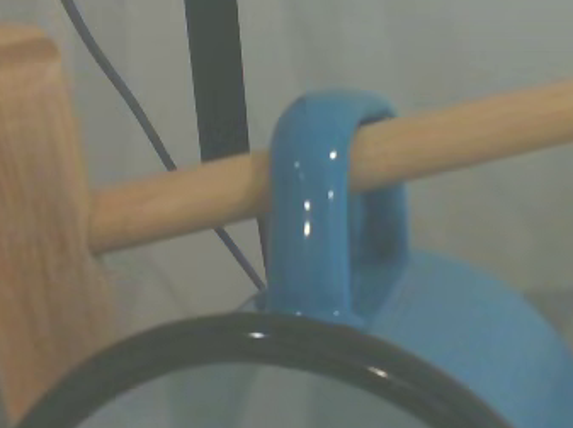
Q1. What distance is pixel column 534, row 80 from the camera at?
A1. Depth: 0.744 metres.

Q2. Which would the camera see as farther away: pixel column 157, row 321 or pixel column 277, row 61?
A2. Pixel column 157, row 321 is further.

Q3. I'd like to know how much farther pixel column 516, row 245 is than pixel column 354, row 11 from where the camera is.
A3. Pixel column 516, row 245 is farther by 0.191 metres.

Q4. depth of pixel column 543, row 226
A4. The depth is 0.857 metres.

